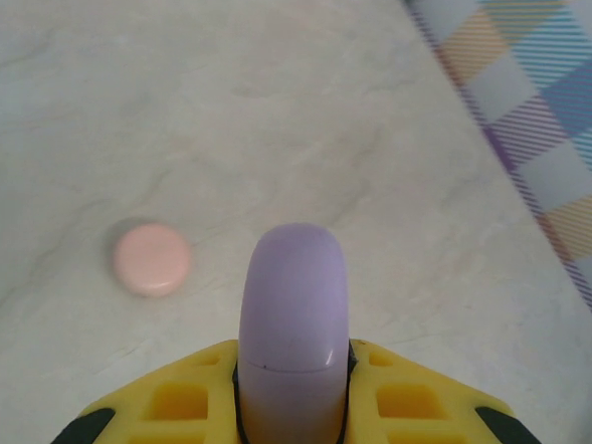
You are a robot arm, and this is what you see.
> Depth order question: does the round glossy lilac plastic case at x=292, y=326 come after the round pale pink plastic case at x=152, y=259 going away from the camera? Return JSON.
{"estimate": false}
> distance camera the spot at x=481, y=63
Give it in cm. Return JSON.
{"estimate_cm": 67.7}
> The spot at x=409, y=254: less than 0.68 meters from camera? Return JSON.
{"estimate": true}
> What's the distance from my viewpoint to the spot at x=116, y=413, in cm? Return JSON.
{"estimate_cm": 6.0}
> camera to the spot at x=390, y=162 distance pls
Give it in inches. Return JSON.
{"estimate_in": 18.4}
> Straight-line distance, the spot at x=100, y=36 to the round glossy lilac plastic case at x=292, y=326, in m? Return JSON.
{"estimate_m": 0.354}
